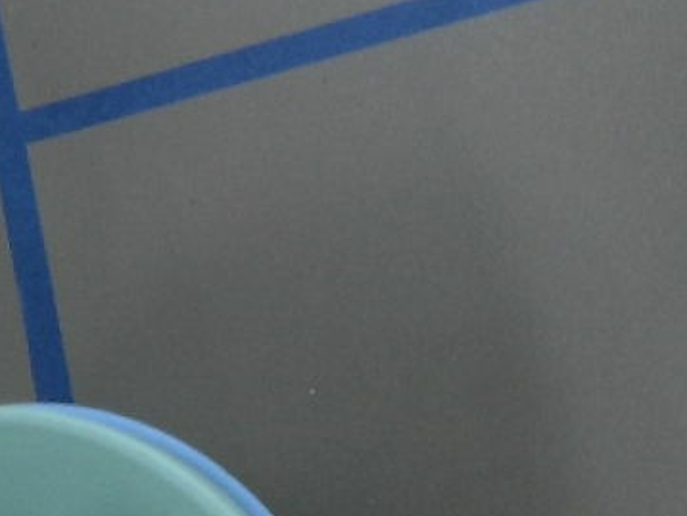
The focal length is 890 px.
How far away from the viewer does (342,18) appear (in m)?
0.248

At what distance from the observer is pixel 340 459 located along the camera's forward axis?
23.2 centimetres

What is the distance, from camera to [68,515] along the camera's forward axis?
0.684 ft

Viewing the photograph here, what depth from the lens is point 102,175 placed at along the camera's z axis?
24.4cm

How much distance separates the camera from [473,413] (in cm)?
23.3

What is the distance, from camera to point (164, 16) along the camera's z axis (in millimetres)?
250

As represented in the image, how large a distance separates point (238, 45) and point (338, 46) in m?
0.028

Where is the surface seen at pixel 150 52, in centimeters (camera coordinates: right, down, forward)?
(-5.5, -5.9, 24.8)

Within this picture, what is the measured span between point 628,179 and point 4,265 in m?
0.171

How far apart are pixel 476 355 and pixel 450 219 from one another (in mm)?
36

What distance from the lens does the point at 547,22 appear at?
246mm

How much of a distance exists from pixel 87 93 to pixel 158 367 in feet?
0.266

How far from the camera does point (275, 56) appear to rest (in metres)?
0.247

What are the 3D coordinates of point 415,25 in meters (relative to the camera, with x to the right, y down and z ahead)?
(0.020, -0.065, 0.247)

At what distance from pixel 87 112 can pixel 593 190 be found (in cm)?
14.1

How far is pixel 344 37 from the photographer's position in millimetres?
247

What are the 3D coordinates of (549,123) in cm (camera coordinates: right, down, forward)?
(5.5, -3.6, 24.2)

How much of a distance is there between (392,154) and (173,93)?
0.064 metres
